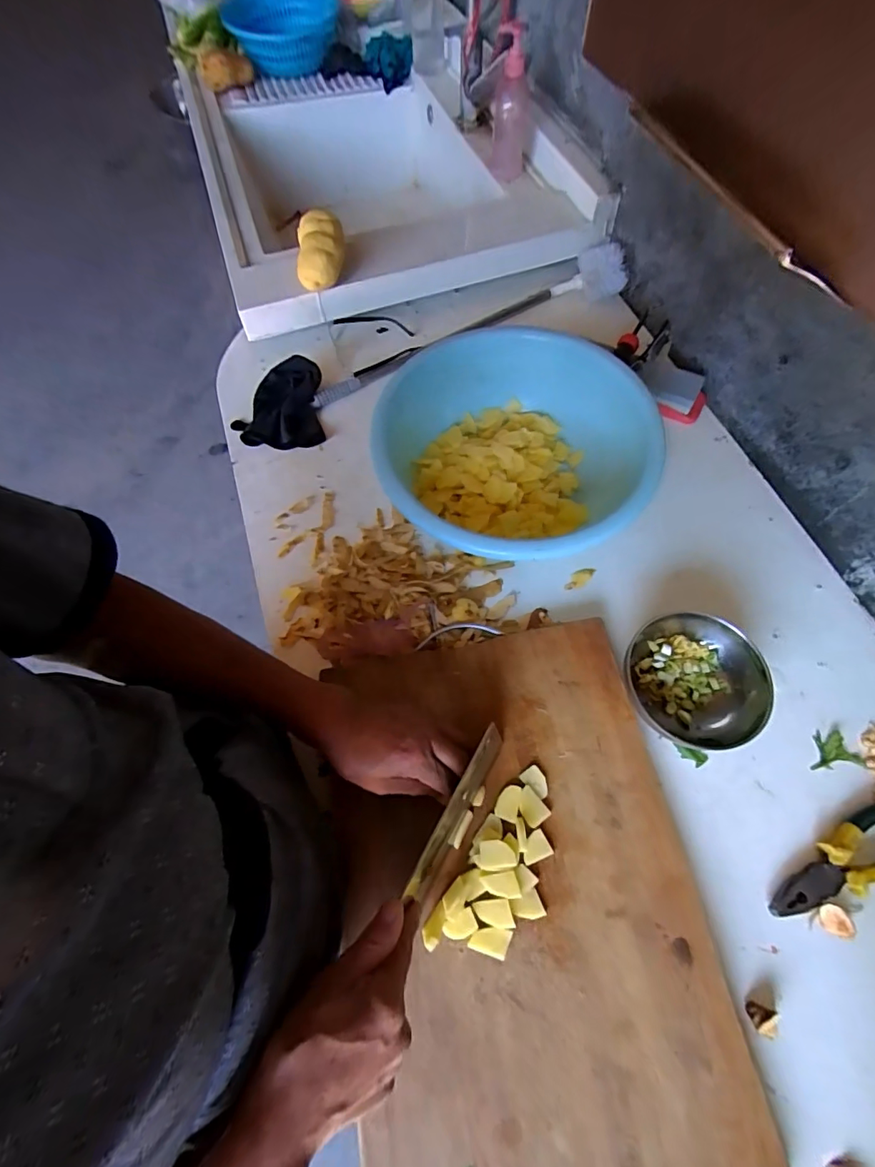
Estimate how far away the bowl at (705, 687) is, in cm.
52.7
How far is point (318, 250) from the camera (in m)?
0.698
